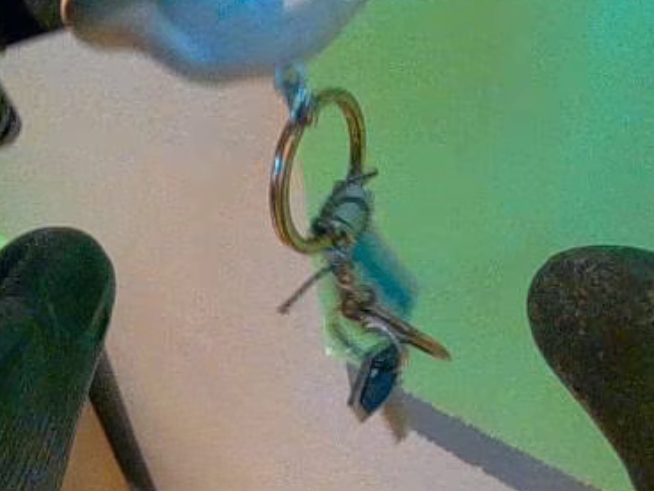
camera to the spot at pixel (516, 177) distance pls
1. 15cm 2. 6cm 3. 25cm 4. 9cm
3. 25cm
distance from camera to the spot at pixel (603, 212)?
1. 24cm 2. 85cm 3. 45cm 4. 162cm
1. 24cm
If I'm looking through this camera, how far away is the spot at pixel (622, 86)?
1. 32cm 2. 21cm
2. 21cm
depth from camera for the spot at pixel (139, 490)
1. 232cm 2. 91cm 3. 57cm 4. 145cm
2. 91cm
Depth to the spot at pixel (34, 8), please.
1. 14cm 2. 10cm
2. 10cm
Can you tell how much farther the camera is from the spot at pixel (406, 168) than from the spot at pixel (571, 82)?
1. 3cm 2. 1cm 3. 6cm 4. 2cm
3. 6cm
